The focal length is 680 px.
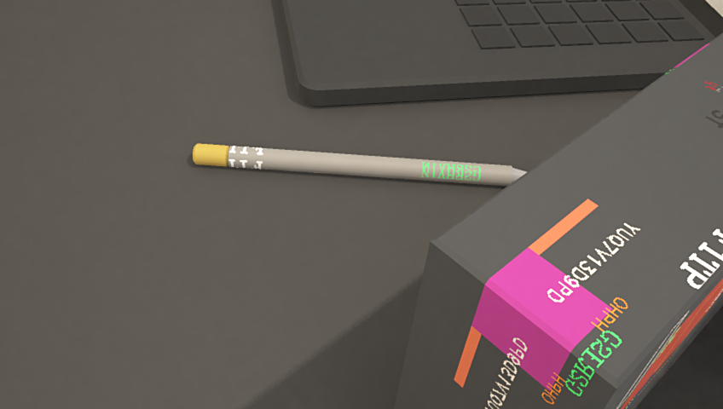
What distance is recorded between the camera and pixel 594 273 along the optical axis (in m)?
0.107

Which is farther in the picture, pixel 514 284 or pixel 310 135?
pixel 310 135

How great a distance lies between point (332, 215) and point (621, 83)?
152mm

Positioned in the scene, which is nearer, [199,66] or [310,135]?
[310,135]

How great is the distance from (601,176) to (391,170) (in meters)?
0.131

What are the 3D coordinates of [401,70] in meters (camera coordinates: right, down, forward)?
(0.017, -0.057, 0.285)

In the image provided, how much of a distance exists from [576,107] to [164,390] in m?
0.206

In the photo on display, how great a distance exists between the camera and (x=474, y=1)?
0.329m

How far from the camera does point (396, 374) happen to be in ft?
0.645

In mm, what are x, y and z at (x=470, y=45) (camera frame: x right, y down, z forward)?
(49, -71, 302)

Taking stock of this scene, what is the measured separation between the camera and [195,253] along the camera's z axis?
223 mm

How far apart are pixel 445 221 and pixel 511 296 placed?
0.139 meters

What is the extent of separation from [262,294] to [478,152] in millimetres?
108

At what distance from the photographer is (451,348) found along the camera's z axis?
121mm

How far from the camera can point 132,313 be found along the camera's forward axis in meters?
0.205

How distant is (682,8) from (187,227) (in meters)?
0.270

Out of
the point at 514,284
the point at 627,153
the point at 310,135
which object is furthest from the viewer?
the point at 310,135

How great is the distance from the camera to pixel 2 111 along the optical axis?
266 millimetres

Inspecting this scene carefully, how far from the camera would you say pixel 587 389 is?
98mm

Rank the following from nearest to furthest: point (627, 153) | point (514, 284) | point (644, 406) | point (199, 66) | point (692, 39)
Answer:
1. point (514, 284)
2. point (627, 153)
3. point (644, 406)
4. point (199, 66)
5. point (692, 39)

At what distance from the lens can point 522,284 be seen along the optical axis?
0.104 metres

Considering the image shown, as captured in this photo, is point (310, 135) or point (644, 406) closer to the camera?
point (644, 406)

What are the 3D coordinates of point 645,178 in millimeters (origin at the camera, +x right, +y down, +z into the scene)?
(52, -5, 124)
